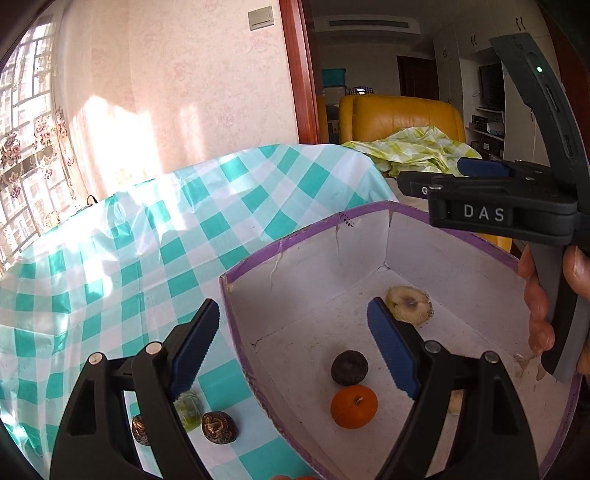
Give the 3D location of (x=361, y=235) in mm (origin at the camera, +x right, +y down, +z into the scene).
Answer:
(90, -10, 296)

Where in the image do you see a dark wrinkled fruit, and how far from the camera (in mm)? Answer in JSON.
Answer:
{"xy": [219, 427], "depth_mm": 155}

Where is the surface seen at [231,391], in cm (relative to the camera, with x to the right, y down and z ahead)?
(-6.9, 16.5, 20.7)

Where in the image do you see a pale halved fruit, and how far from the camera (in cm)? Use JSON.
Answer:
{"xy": [408, 305], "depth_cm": 23.8}

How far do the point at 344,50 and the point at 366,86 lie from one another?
0.870 metres

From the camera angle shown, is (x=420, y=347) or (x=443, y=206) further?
(x=443, y=206)

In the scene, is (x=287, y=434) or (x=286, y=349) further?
(x=286, y=349)

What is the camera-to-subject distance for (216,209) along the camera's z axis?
0.505m

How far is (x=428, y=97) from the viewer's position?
2.967m

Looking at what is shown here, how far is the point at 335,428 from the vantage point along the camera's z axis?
16.2 cm

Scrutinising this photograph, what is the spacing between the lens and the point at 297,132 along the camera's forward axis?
699 millimetres

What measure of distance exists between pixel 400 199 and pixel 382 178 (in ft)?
2.286

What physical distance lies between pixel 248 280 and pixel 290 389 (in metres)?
0.126

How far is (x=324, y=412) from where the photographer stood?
17.8 centimetres

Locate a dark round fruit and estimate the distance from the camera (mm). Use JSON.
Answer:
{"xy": [349, 367], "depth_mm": 196}

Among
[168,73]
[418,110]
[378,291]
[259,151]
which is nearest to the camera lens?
[378,291]

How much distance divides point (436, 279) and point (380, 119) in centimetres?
116.7

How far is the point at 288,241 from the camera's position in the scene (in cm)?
24.1

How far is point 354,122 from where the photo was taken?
1204mm

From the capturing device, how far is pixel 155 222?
18.45 inches
